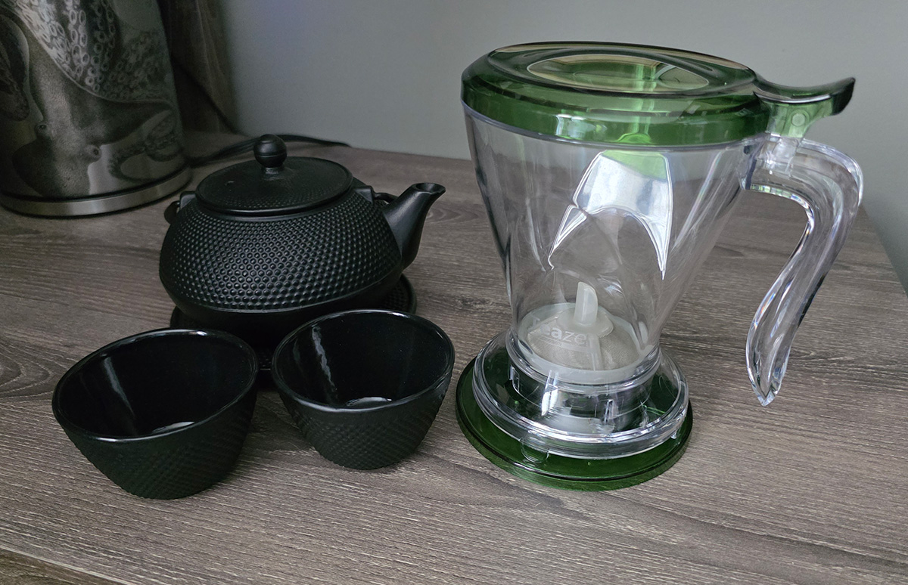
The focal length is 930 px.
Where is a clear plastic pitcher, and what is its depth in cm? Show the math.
Position in the image: (632, 228)
Endpoints: (531, 464), (705, 58)
Size in pixels = sqrt((705 - 531)^2 + (464 - 58)^2) = 442 px
True size ≈ 17.4 cm
Depth = focal length * true size / size in pixels = 930 * 17.4 / 442 = 36.6 cm
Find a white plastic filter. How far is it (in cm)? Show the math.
Position in the image: (581, 341)
Endpoints: (520, 323), (642, 358)
Size in pixels = sqrt((642 - 520)^2 + (358 - 323)^2) = 127 px
True size ≈ 5.4 cm
Depth = focal length * true size / size in pixels = 930 * 5.4 / 127 = 39.5 cm
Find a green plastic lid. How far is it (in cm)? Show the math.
Position in the image: (639, 94)
Endpoints: (464, 83), (843, 108)
Size in pixels = sqrt((843 - 464)^2 + (108 - 83)^2) = 380 px
True size ≈ 13.6 cm
Depth = focal length * true size / size in pixels = 930 * 13.6 / 380 = 33.3 cm
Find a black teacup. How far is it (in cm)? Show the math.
Position in the image: (162, 409)
Endpoints: (62, 425), (254, 391)
Size in pixels = sqrt((254 - 62)^2 + (425 - 391)^2) = 195 px
True size ≈ 7.9 cm
Depth = focal length * true size / size in pixels = 930 * 7.9 / 195 = 37.7 cm
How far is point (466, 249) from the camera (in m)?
0.563
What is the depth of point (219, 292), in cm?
40.6
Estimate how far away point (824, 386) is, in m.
0.429
